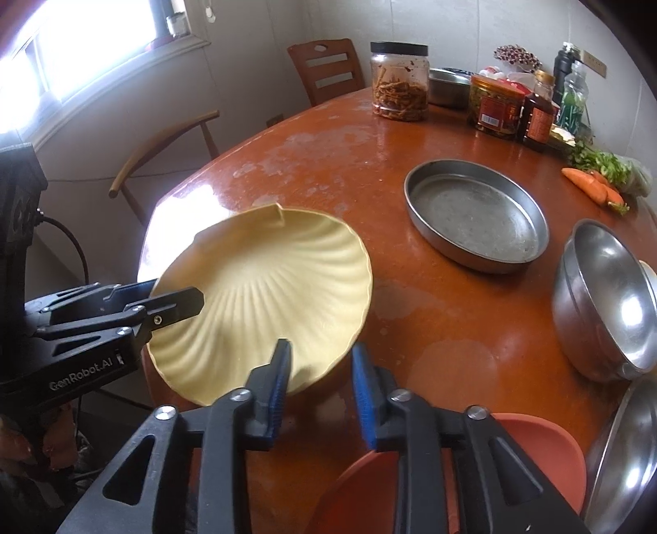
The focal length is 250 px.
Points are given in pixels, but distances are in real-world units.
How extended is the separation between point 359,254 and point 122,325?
0.445ft

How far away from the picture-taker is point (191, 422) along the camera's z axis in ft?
0.220

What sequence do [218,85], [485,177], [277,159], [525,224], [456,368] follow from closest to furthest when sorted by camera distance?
1. [456,368]
2. [525,224]
3. [485,177]
4. [277,159]
5. [218,85]

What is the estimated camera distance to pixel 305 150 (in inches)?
11.57

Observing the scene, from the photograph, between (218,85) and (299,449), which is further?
(218,85)

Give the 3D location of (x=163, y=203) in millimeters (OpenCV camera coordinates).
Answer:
(-213, -102, 278)

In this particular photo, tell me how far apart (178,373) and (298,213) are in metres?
0.136

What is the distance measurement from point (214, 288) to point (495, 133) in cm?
45.6

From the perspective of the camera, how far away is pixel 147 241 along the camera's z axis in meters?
0.236

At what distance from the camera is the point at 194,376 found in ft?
0.420

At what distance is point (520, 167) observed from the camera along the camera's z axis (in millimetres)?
242

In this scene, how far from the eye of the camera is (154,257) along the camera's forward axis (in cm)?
21.7

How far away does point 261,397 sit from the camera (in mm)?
78

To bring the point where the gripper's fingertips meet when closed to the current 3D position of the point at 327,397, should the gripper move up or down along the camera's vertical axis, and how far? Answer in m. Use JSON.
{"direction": "down", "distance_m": 0.028}

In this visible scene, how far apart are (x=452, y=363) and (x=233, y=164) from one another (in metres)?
0.335

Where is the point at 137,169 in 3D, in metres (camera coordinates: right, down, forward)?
(-0.665, -0.397, 0.663)

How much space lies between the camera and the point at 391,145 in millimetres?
282

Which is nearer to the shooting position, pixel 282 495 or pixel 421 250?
pixel 282 495

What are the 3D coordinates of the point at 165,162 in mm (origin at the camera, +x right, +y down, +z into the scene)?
(-597, -448, 744)

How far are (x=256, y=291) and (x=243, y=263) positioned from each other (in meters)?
0.030

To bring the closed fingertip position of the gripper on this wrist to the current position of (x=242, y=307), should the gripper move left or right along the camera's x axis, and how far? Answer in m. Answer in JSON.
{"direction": "left", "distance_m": 0.055}

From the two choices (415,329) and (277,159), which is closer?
(415,329)

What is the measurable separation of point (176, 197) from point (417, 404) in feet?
1.113

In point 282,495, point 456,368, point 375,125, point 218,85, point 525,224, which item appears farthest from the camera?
point 218,85

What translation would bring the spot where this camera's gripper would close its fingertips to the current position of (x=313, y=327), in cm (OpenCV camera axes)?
(-0.7, -1.0, 1.5)

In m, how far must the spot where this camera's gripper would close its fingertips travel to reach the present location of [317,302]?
0.034

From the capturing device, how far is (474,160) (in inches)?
9.91
